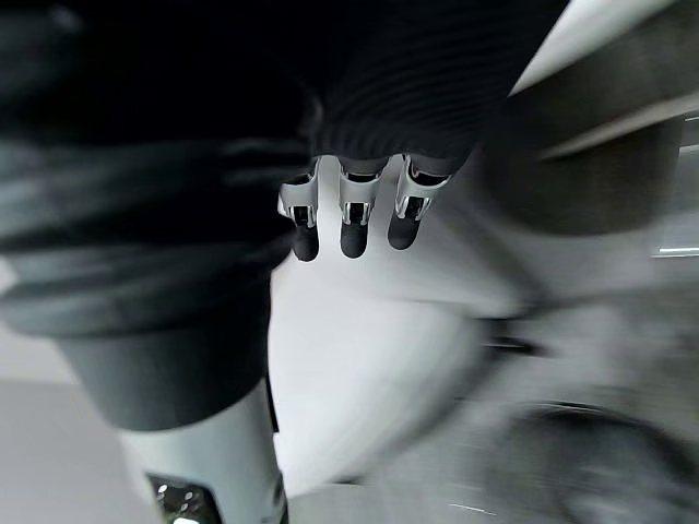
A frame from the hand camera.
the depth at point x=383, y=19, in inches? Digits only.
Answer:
1.7
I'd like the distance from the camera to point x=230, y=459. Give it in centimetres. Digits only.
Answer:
6.7
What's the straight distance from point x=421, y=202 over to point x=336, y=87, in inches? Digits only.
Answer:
4.0
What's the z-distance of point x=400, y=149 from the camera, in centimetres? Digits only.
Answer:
7.4
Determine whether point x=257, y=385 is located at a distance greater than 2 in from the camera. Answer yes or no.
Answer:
Yes.
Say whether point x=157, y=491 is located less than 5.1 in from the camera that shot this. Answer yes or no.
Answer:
Yes.
